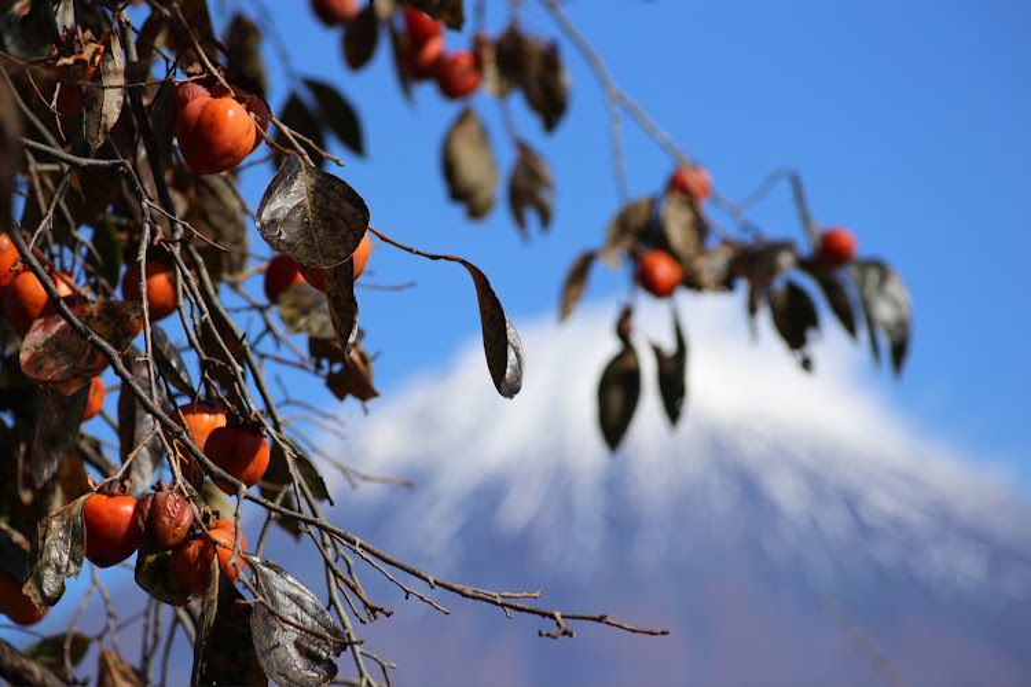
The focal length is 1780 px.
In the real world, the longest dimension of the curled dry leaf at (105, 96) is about 7.8 centimetres.
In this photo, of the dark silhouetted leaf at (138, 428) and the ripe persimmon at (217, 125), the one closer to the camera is the ripe persimmon.
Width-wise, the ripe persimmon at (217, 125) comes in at 5.7 centimetres.
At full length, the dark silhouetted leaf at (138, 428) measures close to 10.9 centimetres.
